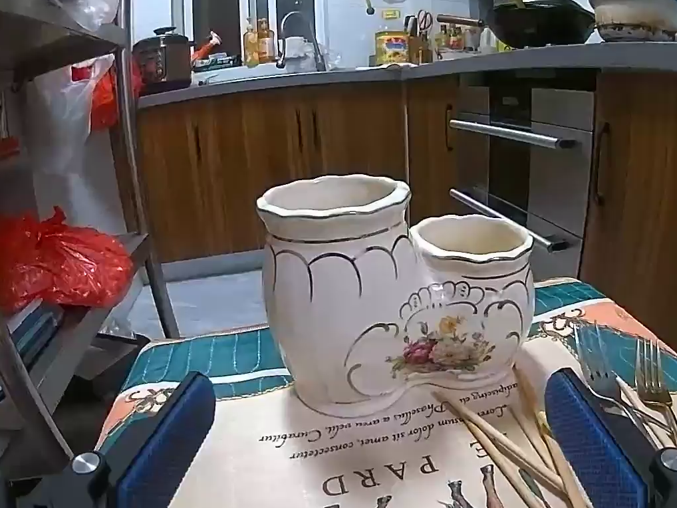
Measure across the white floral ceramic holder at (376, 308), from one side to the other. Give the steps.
Physical span ≈ 12.9 cm
Opposite edges: (391, 180), (407, 389)
Span in pixels = √((407 − 391)² + (389 − 180)²) = 210 px
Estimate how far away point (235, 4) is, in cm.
179.4
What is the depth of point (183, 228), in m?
1.53
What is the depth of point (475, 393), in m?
0.26
